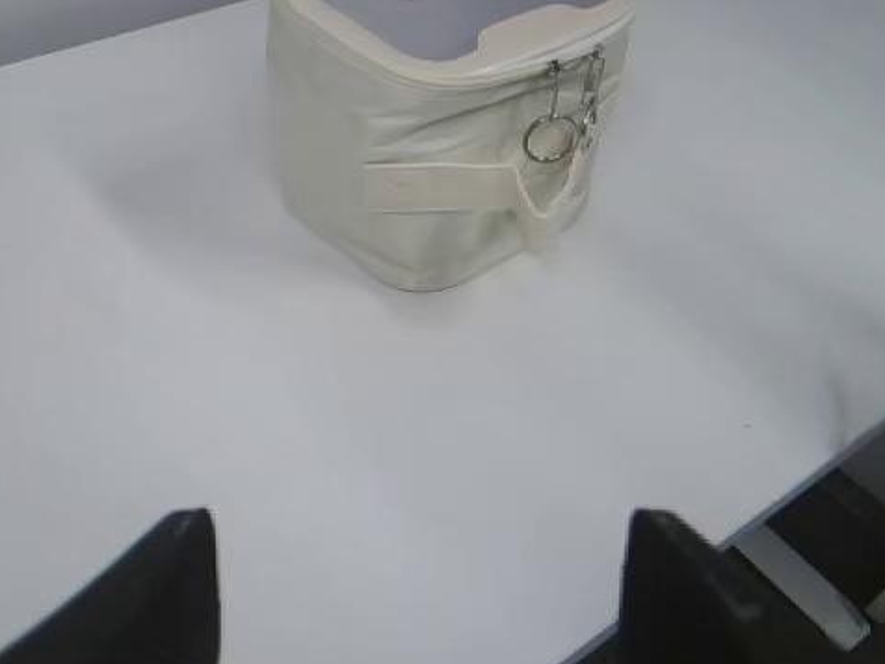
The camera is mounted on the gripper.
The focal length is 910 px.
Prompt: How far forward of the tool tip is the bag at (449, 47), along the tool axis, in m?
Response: 0.353 metres or so.

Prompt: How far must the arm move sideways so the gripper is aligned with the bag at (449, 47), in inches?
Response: Looks like 0.8 inches to the right.

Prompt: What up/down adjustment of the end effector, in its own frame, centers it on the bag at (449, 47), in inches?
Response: Move the gripper 1.6 inches up.

